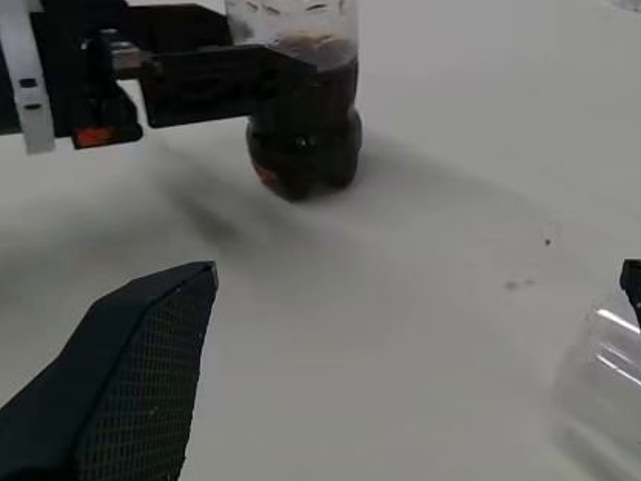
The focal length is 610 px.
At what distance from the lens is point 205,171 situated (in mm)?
344

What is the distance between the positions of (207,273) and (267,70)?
0.18m

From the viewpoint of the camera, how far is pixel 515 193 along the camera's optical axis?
1.020 feet

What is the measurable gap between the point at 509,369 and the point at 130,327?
181 mm

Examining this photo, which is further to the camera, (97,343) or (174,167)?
(174,167)

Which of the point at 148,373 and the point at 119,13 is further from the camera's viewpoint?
the point at 119,13

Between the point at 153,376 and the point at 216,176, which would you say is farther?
the point at 216,176

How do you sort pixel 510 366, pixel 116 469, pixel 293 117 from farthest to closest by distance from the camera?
pixel 293 117
pixel 510 366
pixel 116 469

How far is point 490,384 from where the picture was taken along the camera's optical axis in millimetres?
221

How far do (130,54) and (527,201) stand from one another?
19.8cm

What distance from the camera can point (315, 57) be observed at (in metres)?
0.27

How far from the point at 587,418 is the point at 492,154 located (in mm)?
173

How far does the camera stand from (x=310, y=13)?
261 mm

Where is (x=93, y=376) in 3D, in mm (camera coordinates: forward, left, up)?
(67, 24, -14)

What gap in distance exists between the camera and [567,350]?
230mm

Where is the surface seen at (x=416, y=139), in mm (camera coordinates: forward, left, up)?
(357, -57, 60)

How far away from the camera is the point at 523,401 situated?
0.703 ft

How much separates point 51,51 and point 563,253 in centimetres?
22.8

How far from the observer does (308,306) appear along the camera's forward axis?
0.26 meters

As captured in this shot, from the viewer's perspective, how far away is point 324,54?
0.888 feet

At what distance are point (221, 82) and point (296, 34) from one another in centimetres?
4.0

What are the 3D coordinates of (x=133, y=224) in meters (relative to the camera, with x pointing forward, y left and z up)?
(0.311, 0.093, 0.008)

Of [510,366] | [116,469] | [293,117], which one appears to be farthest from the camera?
[293,117]
